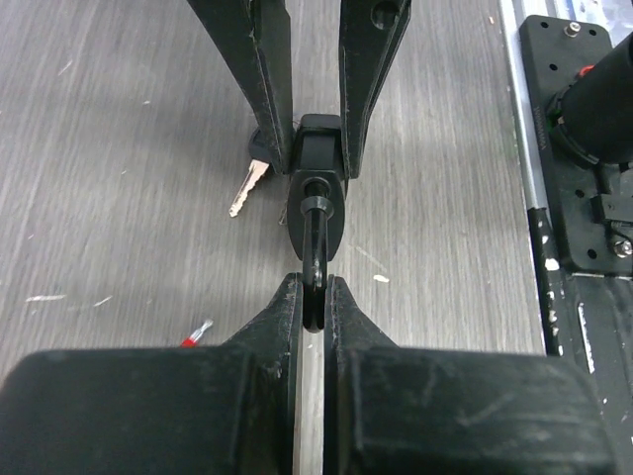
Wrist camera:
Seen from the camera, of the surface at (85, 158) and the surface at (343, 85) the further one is the surface at (85, 158).
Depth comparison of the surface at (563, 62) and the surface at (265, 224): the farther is the surface at (563, 62).
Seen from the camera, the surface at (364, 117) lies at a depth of 15.2 centimetres.
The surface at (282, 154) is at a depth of 17.1 centimetres.
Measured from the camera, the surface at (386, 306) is 21.2 centimetres away.
